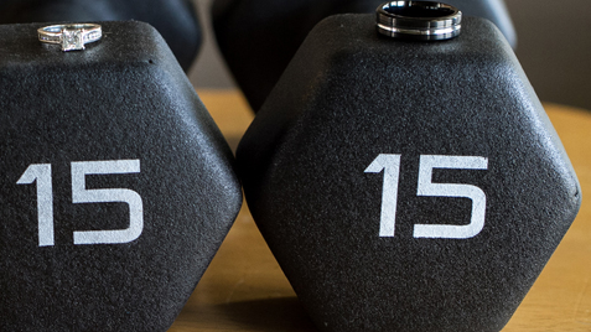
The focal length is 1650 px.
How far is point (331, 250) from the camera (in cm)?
47.0
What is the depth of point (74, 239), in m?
0.464
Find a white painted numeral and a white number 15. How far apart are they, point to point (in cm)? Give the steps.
White painted numeral: pixel (87, 197), depth ≈ 46.0 cm
White number 15: pixel (431, 191), depth ≈ 46.5 cm
Gap across the image ≈ 9.7 cm
Depth gap = 46.5 - 46.0 = 0.5 cm
Total distance = √(gap across the image² + depth gap²) = √(9.7² + 0.5²) = 9.7 cm
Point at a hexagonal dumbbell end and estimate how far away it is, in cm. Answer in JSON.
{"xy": [408, 179], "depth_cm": 46.4}
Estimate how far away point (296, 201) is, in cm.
46.7
